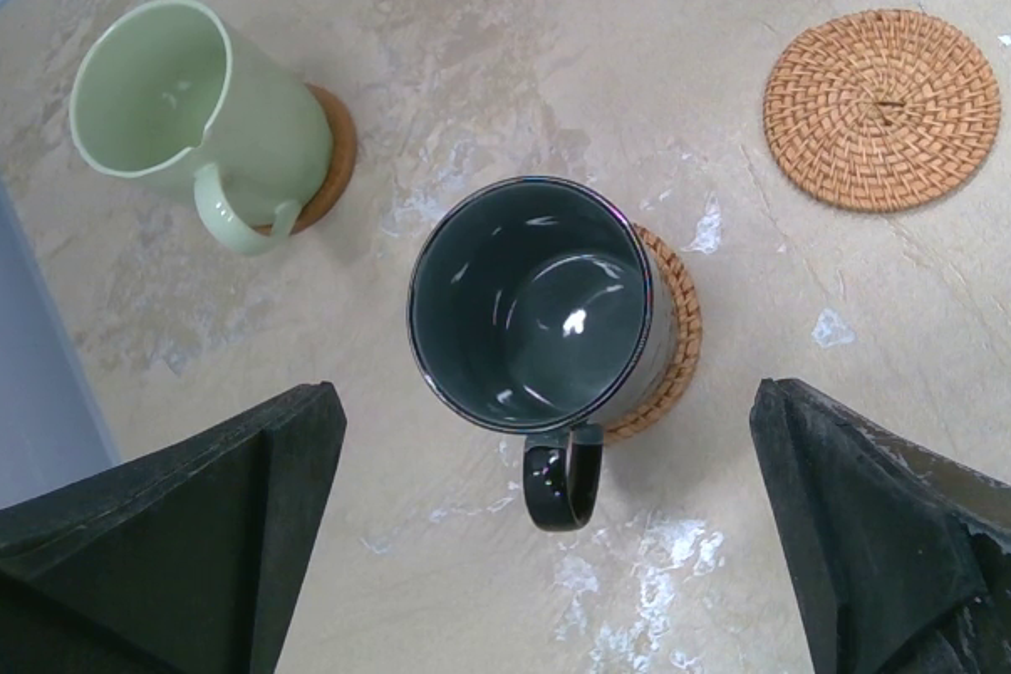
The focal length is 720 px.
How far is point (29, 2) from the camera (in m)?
0.496
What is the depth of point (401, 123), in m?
0.391
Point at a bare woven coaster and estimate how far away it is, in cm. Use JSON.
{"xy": [881, 91], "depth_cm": 32.1}
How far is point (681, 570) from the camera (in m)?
0.305
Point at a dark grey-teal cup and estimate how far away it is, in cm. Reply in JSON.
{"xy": [539, 297], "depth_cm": 33.6}
